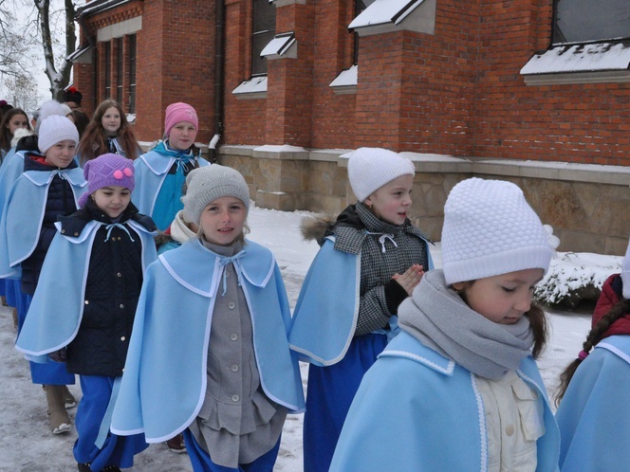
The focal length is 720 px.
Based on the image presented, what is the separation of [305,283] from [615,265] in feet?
15.3

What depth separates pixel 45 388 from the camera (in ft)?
16.0

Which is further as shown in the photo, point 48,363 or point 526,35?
point 526,35

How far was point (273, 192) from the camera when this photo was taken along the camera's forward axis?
44.7 feet

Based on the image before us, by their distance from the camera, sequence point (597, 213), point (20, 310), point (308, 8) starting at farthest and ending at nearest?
point (308, 8) > point (597, 213) > point (20, 310)

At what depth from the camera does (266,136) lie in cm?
1411

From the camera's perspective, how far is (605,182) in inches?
330

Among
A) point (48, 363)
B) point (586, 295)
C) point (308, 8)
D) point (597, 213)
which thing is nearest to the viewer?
point (48, 363)

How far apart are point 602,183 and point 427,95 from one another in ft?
8.75

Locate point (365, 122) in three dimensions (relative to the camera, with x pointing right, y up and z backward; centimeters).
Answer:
(72, 161, -1027)

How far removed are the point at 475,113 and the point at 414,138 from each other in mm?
1115

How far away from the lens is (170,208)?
520cm

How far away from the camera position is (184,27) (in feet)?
54.4

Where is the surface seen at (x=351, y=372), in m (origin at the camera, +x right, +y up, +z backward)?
(0.16, -0.59, -3.11)

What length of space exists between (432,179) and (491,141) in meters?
1.00

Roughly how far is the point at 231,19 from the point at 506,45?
27.8ft

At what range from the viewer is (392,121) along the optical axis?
32.1 ft

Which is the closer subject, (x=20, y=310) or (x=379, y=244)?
(x=379, y=244)

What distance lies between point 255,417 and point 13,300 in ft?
12.0

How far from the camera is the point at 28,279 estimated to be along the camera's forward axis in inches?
194

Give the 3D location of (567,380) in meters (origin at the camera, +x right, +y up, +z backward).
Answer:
(0.85, -0.49, -2.44)

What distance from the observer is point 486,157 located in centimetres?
1013
